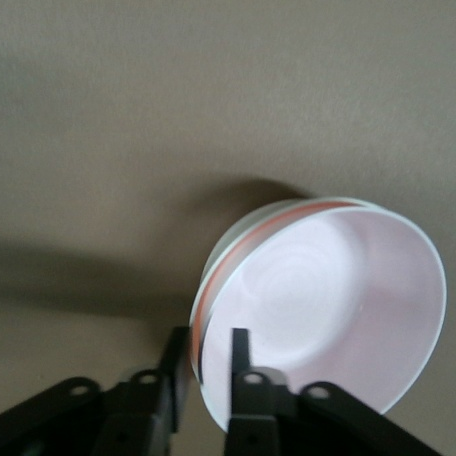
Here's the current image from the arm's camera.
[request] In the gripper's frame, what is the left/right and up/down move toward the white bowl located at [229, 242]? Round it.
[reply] It needs 1 centimetre right and 5 centimetres up.
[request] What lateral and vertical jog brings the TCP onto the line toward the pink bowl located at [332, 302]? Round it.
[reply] That's 6 centimetres right and 2 centimetres up.
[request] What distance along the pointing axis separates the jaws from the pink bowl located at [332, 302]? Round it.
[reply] Around 4 centimetres to go.
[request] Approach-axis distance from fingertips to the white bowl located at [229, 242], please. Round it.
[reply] It's 1 centimetre.
